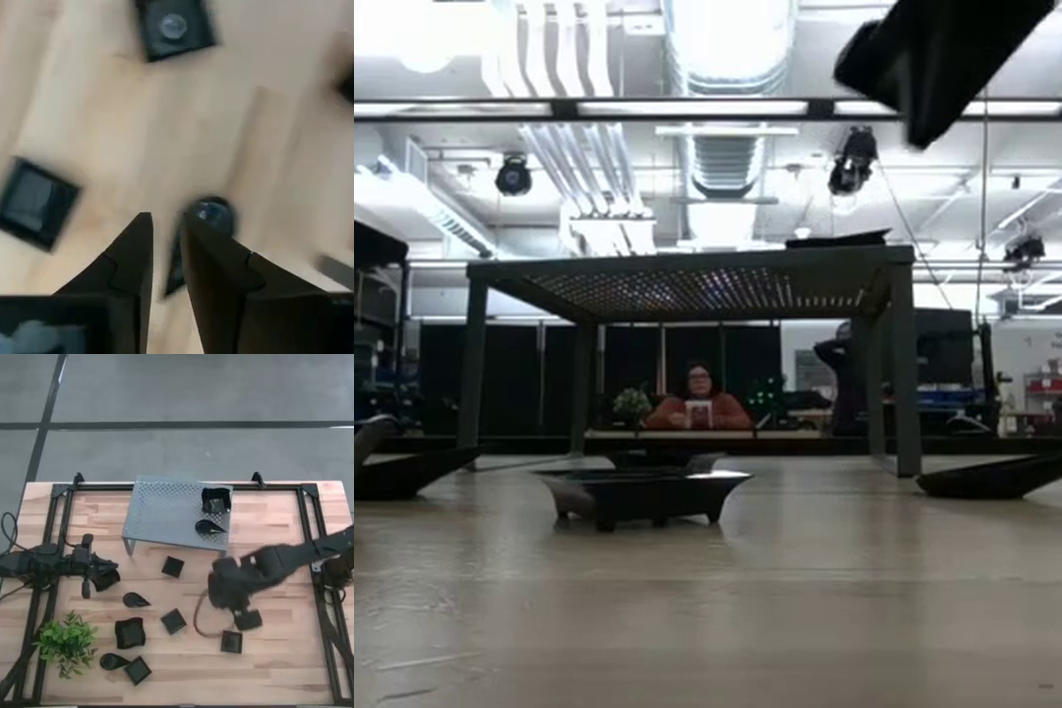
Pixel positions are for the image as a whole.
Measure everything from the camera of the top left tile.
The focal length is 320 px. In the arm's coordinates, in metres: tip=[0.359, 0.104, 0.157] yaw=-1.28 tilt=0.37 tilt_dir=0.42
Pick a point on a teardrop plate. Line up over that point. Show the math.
Teardrop plate: at (209, 210)
Where the gripper would land: (164, 197)
Error right in the picture ~ 0.039 m
Error up in the picture ~ -0.011 m
Picture right, in the arm's axes = (cos(yaw), sin(yaw)) = (cos(-1.28), sin(-1.28)) = (0.287, -0.958)
Picture up, in the arm's axes = (-sin(yaw), cos(yaw)) = (0.958, 0.287)
Move = error right * picture right + error up * picture up = 0.039 * (0.287, -0.958) + (-0.011) * (0.958, 0.287) = (0.001, -0.041) m
Target = tip + move = (0.359, 0.104) + (0.001, -0.041) = (0.360, 0.063) m
Distance to move = sqrt(0.001**2 + (-0.041)**2) = 0.041 m
Lined up already (within 0.02 m)? 0.041 >= 0.02, so no
